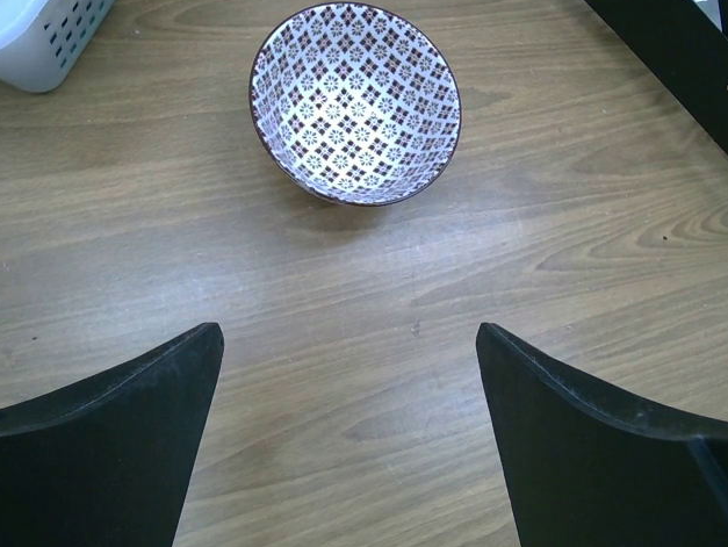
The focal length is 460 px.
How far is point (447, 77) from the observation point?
0.848 ft

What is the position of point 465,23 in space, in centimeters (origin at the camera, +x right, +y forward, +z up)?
(7.6, 33.8, 18.7)

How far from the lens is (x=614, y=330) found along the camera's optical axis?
32.9 centimetres

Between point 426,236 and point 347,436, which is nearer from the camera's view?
point 347,436

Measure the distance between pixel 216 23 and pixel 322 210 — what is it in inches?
5.56

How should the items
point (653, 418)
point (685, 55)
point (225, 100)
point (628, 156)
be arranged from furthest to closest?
point (628, 156) → point (685, 55) → point (225, 100) → point (653, 418)

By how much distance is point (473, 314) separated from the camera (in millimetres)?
307

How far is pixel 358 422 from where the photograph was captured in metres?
0.280

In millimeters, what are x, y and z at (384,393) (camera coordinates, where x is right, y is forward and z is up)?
(13, 286, -75)

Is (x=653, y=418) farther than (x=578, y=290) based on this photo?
No

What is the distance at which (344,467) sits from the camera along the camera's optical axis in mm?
275

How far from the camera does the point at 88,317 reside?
25.6cm

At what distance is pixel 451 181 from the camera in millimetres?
317

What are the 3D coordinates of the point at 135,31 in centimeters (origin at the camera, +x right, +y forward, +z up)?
(-14.3, 28.5, 15.2)

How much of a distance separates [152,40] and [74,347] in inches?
7.63

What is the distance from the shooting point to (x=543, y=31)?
35.3 centimetres

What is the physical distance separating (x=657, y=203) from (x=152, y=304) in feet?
1.224

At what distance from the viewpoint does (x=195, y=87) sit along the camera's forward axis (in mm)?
288

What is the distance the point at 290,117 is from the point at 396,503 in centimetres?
24.6

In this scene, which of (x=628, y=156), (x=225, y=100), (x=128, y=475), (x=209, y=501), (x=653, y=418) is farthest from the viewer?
(x=628, y=156)

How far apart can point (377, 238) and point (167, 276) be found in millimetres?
131

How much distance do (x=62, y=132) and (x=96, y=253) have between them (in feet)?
0.247

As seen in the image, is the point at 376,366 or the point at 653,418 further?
the point at 376,366
